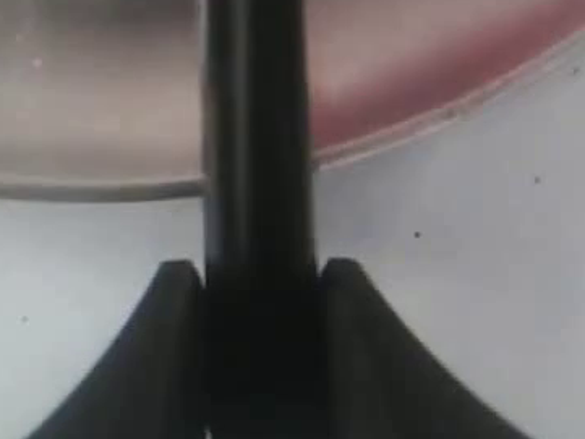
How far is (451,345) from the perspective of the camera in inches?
6.63

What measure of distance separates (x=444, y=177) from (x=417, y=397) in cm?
8.1

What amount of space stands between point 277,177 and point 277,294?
0.052 feet

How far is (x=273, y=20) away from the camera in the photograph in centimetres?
11.0

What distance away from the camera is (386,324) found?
100 millimetres

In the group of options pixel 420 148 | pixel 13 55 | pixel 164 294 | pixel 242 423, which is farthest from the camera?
pixel 420 148

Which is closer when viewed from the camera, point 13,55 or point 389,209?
point 13,55

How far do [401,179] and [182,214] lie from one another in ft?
0.14

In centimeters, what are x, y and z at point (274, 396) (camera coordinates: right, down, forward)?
(-0.2, 2.2, 10.1)

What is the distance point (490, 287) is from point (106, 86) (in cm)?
8.6

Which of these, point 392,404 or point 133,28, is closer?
point 392,404

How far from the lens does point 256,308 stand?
10.6cm

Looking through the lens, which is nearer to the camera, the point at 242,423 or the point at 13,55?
the point at 242,423

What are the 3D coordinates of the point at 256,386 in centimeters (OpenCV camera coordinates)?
(-0.5, 2.1, 10.4)

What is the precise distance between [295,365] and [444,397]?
1.7 cm

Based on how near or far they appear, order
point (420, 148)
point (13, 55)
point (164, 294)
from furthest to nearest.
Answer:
point (420, 148) → point (13, 55) → point (164, 294)

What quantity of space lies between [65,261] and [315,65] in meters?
0.06

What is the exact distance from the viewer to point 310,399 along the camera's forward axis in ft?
0.28

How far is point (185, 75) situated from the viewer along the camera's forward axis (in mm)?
137

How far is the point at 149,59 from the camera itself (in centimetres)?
13.7

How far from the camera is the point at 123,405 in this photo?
0.08 meters

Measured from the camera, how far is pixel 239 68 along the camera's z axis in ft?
0.36

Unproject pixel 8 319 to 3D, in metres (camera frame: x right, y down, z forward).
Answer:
(-0.055, 0.019, 0.154)
